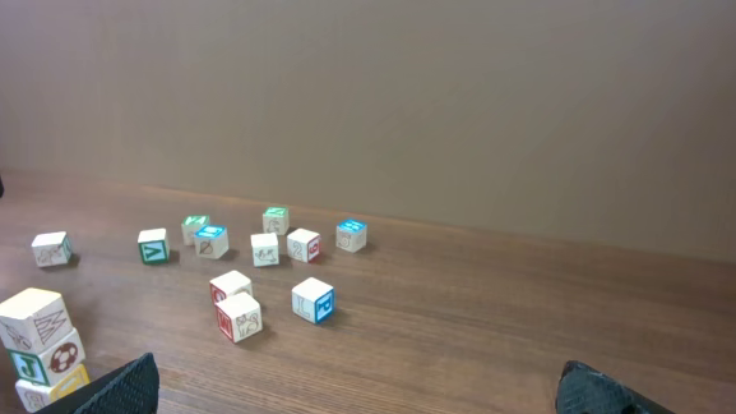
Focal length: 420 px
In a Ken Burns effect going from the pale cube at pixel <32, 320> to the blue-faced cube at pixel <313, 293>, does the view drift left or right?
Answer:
right
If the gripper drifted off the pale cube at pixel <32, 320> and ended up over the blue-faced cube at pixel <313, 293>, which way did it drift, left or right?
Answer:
right
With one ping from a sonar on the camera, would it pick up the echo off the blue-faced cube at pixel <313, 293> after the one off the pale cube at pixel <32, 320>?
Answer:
yes
